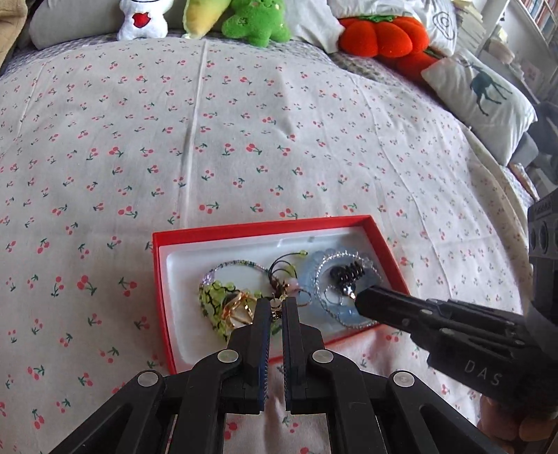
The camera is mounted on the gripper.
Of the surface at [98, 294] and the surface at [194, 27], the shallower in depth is the surface at [98, 294].
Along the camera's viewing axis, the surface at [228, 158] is 27 cm out.
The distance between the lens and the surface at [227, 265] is 18 cm.
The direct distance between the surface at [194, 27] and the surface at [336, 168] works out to 46 cm.
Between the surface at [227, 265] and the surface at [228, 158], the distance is 14 cm.
